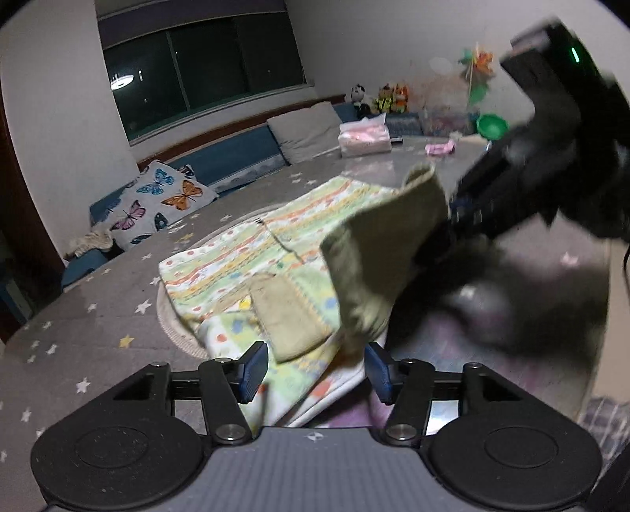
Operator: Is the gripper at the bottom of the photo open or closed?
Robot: Open
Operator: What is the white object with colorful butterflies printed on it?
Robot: It is a cushion.
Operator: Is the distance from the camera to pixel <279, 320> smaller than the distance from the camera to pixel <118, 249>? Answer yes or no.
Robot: yes
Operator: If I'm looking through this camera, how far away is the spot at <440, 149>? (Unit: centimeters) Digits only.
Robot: 56.4
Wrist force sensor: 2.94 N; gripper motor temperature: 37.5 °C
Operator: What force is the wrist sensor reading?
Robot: The wrist force sensor reads 2.94 N.
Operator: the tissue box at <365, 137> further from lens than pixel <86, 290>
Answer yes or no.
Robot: yes
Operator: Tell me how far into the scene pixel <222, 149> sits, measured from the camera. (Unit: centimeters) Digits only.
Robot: 179.9
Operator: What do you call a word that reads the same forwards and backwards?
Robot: A palindrome
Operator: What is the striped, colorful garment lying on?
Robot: It is lying on a table covered with a grey, star-patterned cloth.
